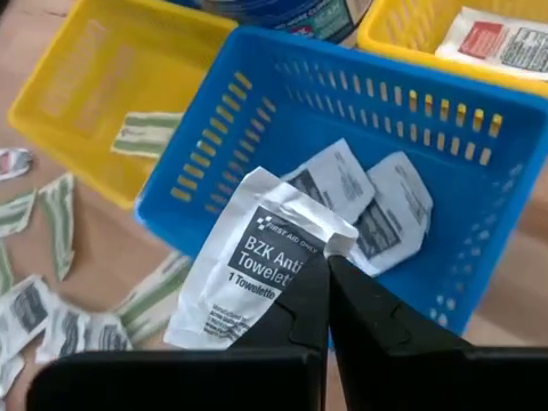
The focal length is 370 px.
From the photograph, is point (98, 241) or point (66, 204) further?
point (66, 204)

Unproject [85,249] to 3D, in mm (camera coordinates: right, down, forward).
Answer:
(-138, 32, 279)

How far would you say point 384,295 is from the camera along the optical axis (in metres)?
0.076

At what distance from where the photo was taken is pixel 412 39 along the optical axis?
0.612 feet

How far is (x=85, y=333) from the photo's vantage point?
0.826 ft

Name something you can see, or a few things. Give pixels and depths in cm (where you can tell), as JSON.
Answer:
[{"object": "white towelette packet", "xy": [243, 280], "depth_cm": 11.0}, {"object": "blue bin", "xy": [494, 195]}]

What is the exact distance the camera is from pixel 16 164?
344 mm

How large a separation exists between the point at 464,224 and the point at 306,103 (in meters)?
0.109

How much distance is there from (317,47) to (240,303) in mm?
118

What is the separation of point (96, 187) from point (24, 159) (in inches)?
7.41

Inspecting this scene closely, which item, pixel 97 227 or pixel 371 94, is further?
pixel 97 227

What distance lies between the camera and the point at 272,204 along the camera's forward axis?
0.108 meters

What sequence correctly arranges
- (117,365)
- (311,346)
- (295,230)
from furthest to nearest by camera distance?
(295,230) → (311,346) → (117,365)

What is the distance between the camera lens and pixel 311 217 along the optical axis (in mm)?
107

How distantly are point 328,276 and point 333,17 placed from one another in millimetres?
162

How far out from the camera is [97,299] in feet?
0.854

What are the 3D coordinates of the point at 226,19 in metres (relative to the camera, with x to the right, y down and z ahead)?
(-0.025, -0.098, 0.196)

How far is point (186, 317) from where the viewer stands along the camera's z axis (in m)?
0.112
